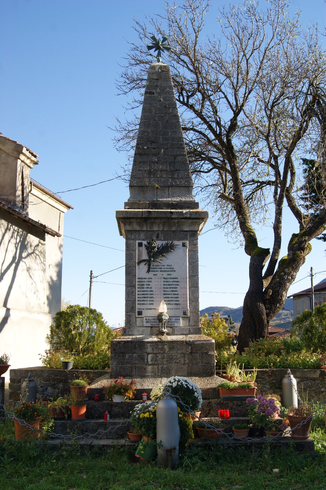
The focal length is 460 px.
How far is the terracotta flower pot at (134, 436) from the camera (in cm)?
651.2
